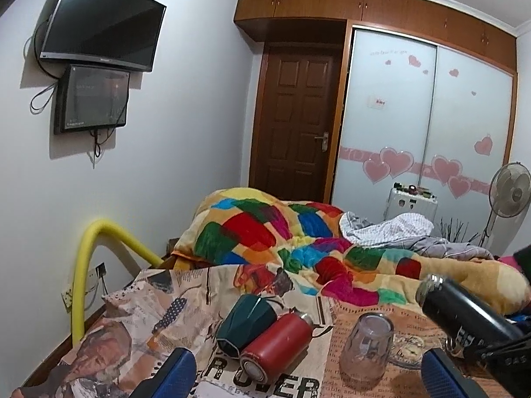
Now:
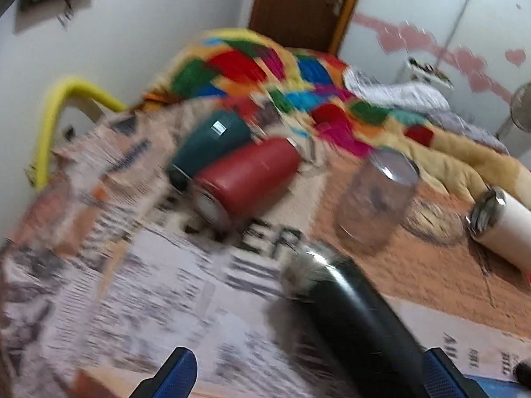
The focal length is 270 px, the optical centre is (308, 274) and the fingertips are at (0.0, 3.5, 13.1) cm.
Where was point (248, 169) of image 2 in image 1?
[277, 342]
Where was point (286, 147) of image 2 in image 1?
[301, 322]
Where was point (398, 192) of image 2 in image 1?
[381, 343]
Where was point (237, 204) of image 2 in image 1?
[273, 367]
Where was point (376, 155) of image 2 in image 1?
[361, 323]
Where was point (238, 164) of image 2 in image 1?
[271, 340]
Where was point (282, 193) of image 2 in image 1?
[301, 353]
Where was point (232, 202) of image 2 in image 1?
[269, 367]
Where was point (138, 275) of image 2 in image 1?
out of view
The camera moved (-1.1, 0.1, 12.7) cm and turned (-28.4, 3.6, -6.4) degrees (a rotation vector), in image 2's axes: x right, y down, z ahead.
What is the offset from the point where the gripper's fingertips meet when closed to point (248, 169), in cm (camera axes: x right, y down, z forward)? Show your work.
In image 1: (277, 342)
Lens distortion: too large to triangulate
Depth by eye ≈ 22.5 cm
Right of the camera ≈ -5.4 cm
Down from the camera ≈ -9.5 cm
Offset = (right, down, depth) - fingertips = (-5.4, -9.5, 22.5) - (0.0, 3.5, 13.1) = (-5.4, -13.0, 9.4) cm
Is that point where the fingertips would close? no
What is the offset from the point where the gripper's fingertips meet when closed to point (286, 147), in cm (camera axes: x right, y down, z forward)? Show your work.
In image 1: (301, 322)
Lens distortion: too large to triangulate
Depth by eye ≈ 25.2 cm
Right of the camera ≈ -2.2 cm
Down from the camera ≈ -13.0 cm
Offset = (right, down, depth) - fingertips = (-2.2, -13.0, 25.2) - (0.0, 3.5, 13.1) = (-2.2, -16.5, 12.1) cm
Is that point where the fingertips would close? no
